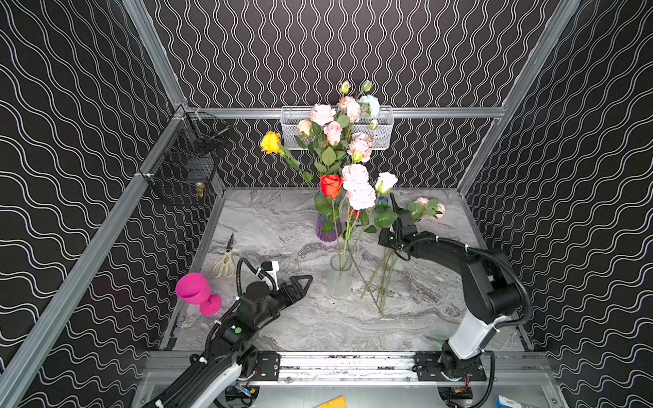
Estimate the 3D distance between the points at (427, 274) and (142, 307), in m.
0.945
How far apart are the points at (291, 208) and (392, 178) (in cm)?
59.5
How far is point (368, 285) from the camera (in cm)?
91.8
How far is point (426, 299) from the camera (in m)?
0.890
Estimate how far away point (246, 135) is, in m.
1.050
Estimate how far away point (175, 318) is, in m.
0.894
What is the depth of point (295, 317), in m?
0.857
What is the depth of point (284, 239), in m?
1.047
